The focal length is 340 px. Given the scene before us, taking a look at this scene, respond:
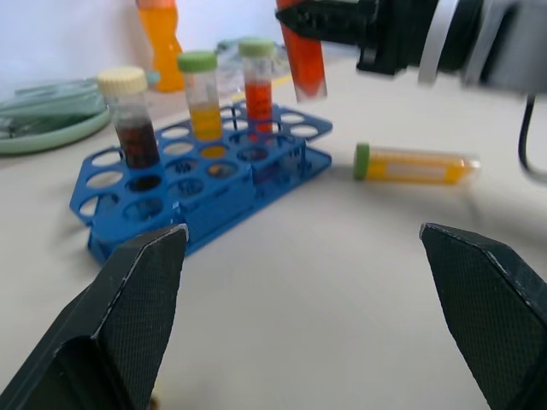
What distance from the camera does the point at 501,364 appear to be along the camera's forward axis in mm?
67

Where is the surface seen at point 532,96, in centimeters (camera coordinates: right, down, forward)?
(15.4, -6.5, 20.0)

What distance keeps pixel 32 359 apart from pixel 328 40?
0.819 feet

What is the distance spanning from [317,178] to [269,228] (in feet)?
0.299

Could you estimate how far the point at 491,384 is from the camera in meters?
0.069

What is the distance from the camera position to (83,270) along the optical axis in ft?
0.819

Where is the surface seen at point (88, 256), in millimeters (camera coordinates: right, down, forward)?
(-142, 39, 263)

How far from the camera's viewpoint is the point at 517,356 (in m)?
0.063

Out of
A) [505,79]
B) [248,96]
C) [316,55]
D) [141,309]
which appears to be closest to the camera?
[141,309]

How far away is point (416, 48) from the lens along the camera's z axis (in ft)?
0.707

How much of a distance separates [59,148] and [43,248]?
224mm

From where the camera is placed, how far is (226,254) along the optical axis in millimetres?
259

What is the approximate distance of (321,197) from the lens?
317mm

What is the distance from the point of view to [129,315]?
0.214 ft

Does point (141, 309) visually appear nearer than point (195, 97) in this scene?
Yes

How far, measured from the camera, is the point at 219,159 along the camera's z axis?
0.968 ft

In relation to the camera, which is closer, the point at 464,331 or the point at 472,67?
the point at 464,331

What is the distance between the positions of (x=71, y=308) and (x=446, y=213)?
292mm

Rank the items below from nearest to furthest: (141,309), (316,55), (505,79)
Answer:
(141,309)
(505,79)
(316,55)

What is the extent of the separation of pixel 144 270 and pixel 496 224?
0.288m

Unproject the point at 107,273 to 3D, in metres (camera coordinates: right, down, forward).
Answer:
(-0.034, 0.014, 0.069)
